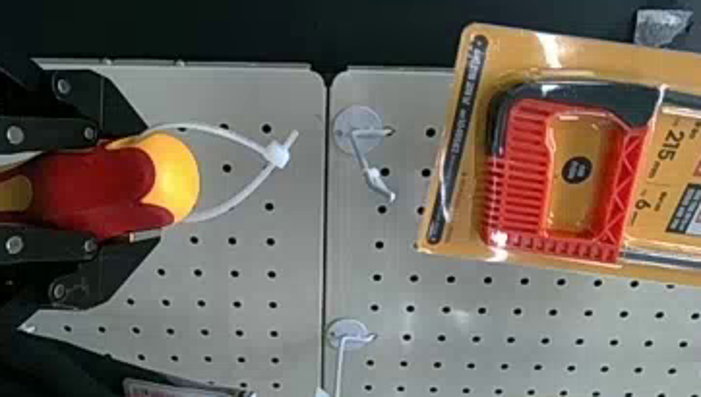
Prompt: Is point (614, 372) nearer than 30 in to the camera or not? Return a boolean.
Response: true

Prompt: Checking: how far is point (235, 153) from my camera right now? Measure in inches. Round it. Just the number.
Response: 11

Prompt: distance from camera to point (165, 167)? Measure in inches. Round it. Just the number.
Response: 5

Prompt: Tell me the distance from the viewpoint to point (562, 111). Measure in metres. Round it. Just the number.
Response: 0.20

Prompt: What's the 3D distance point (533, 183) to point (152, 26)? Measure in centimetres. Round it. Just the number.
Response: 25

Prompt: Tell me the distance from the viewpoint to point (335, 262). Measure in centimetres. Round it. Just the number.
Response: 32

